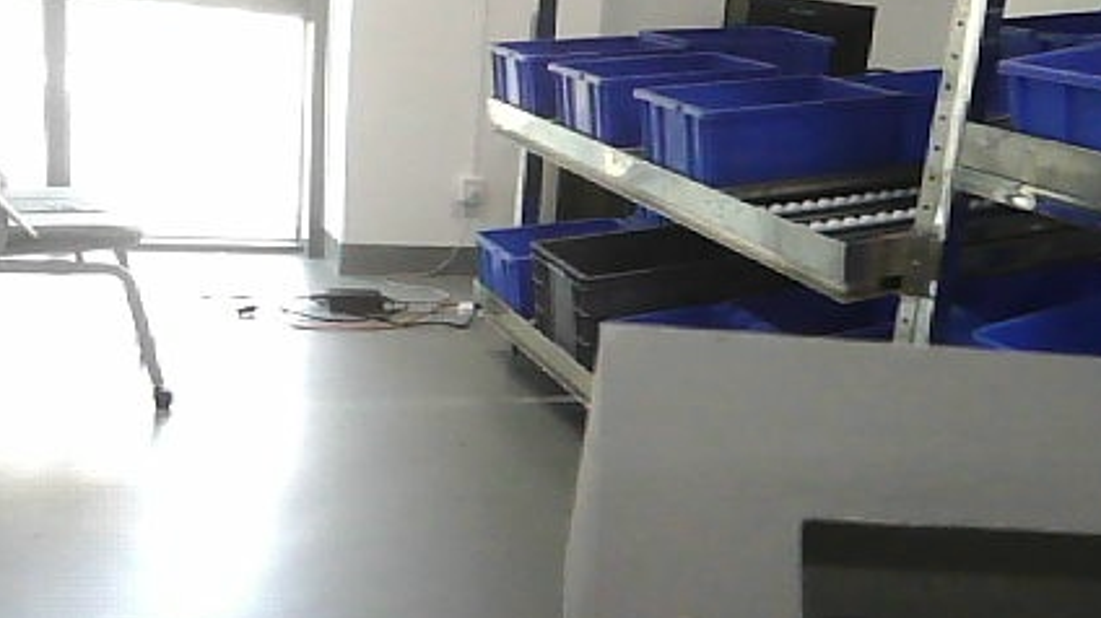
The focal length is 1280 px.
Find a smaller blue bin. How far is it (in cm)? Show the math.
Position in the image: (798, 123)
Edges: (648, 139), (899, 120)
Size in the image = √((899 - 648)² + (139 - 120)²) = 252 px
Actual size ≈ 52.8 cm
Distance = focal length × actual size / size in the image = 1280 × 52.8 / 252 = 268.2 cm
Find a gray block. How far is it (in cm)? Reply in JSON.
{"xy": [728, 440], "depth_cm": 12.7}
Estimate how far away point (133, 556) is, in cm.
243.2
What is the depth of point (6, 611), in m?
2.19
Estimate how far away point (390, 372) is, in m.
3.63
